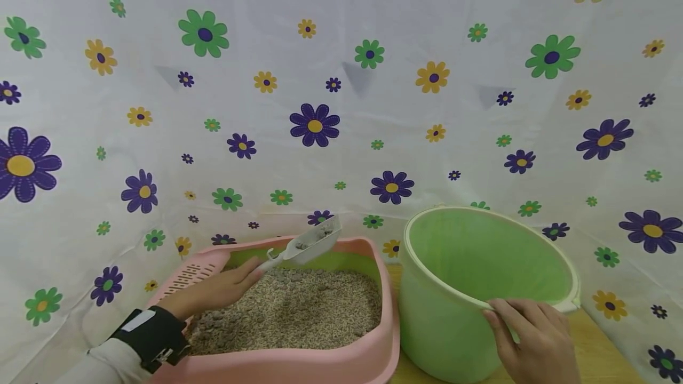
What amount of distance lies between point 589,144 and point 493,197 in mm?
208

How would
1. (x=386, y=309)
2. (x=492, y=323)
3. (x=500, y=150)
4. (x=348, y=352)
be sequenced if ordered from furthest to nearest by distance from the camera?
(x=500, y=150) > (x=386, y=309) > (x=348, y=352) > (x=492, y=323)

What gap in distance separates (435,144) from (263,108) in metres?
0.350

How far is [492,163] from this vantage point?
1.910 ft

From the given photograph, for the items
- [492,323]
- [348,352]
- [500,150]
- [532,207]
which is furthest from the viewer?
[532,207]

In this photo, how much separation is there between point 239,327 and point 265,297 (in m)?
0.084

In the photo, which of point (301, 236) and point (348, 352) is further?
point (301, 236)

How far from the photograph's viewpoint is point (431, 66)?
0.473 metres

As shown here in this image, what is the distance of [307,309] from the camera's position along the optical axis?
23.98 inches

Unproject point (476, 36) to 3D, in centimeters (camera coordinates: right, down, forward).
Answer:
(20.4, -28.4, 45.0)

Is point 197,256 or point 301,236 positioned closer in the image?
point 301,236

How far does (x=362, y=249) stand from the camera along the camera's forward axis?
0.659 meters

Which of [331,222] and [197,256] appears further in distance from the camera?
[197,256]

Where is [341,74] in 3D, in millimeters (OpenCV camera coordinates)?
(-19, -230, 479)

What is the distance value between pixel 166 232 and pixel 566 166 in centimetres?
90.0

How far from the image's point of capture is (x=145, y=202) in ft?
1.836

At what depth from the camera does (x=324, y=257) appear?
0.676m

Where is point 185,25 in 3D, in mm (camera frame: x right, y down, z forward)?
(-269, -297, 438)

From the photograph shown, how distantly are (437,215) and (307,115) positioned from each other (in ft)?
1.129

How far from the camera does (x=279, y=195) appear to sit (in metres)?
0.629

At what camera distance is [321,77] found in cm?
48.1

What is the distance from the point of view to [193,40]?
0.449 m

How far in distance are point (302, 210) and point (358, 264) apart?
0.670 feet
